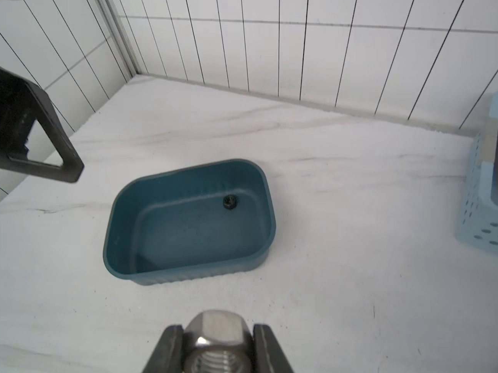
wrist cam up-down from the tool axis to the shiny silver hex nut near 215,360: 2 millimeters down
